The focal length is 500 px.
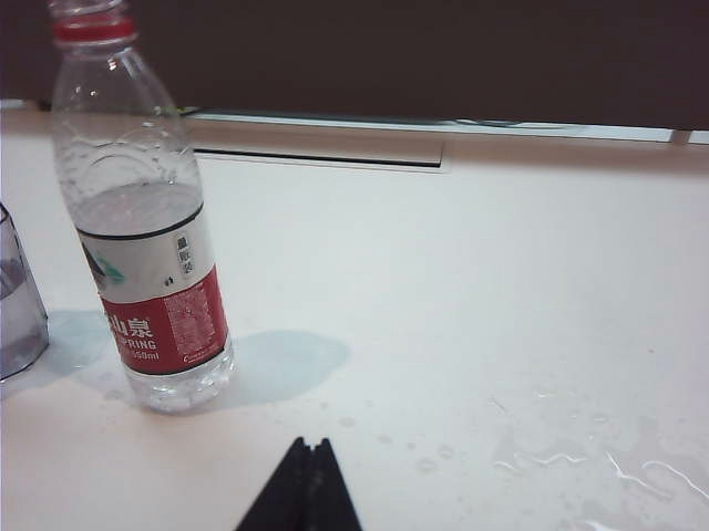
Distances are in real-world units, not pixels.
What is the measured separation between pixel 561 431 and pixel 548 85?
529mm

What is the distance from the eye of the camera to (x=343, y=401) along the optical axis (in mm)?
322

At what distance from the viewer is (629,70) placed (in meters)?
0.66

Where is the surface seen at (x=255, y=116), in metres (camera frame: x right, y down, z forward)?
(-0.164, -0.230, 0.786)

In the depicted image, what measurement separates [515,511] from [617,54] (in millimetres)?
609

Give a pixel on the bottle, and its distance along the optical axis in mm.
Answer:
(144, 231), 245 mm

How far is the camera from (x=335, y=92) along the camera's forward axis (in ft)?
2.39

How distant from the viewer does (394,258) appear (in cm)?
46.7

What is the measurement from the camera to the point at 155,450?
291 mm

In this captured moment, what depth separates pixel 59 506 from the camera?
0.859 ft

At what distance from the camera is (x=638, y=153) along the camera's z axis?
2.275ft

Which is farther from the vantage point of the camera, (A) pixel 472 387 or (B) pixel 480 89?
(B) pixel 480 89

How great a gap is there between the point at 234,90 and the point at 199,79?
53 millimetres

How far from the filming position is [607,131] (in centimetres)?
72.4

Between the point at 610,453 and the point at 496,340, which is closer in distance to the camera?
the point at 610,453

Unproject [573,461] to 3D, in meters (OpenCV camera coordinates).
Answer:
(0.120, 0.112, 0.285)

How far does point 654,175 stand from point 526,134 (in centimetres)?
18.8

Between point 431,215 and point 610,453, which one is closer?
point 610,453
